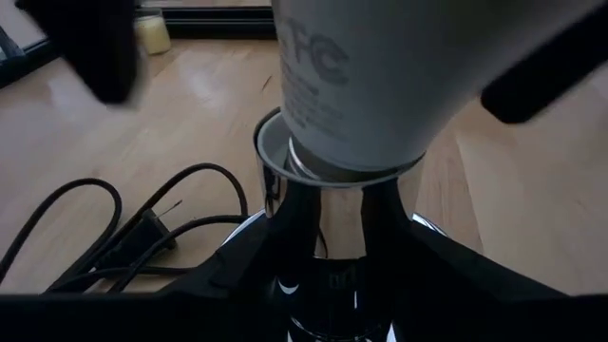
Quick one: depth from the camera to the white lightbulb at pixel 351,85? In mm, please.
54 millimeters.
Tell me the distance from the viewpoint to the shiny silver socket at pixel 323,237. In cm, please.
7.8 centimeters.
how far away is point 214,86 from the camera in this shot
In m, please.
0.313 meters.
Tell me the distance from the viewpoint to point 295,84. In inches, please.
2.3 inches.
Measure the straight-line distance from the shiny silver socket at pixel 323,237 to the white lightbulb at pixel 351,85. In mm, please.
40 millimeters.
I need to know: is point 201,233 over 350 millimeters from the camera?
No.
